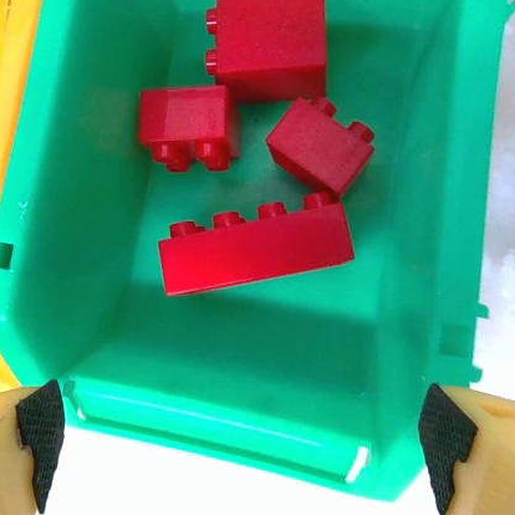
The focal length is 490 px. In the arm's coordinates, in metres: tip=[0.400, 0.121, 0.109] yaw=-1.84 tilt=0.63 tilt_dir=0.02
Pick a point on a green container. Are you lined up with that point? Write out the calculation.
Green container: at (299, 376)
Where the gripper would land, going straight down: (287, 355)
Offset right in the picture ≈ 0.004 m
Offset up in the picture ≈ -0.008 m
Picture right, in the arm's axes = (cos(yaw), sin(yaw)) = (cos(-1.84), sin(-1.84)) = (-0.266, -0.964)
Picture up, in the arm's axes = (-sin(yaw), cos(yaw)) = (0.964, -0.266)
Move = offset right × picture right + offset up × picture up = 0.004 × (-0.266, -0.964) + (-0.008) × (0.964, -0.266) = (-0.009, -0.002) m
Target = tip + move = (0.400, 0.121) + (-0.009, -0.002) = (0.391, 0.119) m
Distance to move = √((-0.009)² + (-0.002)²) = 0.009 m
Lined up (within 0.02 m)? 0.009 < 0.02, so yes
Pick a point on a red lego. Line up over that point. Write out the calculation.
Red lego: at (268, 27)
Where the gripper would land, going straight down: (287, 355)
Offset right in the picture ≈ -0.001 m
Offset up in the picture ≈ 0.115 m
Picture right, in the arm's axes = (cos(yaw), sin(yaw)) = (cos(-1.84), sin(-1.84)) = (-0.266, -0.964)
Picture up, in the arm's axes = (-sin(yaw), cos(yaw)) = (0.964, -0.266)
Move = offset right × picture right + offset up × picture up = -0.001 × (-0.266, -0.964) + 0.115 × (0.964, -0.266) = (0.111, -0.030) m
Target = tip + move = (0.400, 0.121) + (0.111, -0.030) = (0.511, 0.091) m
Distance to move = √(0.111² + (-0.030)²) = 0.115 m
Already lined up (within 0.02 m)? 0.115 ≥ 0.02, so no
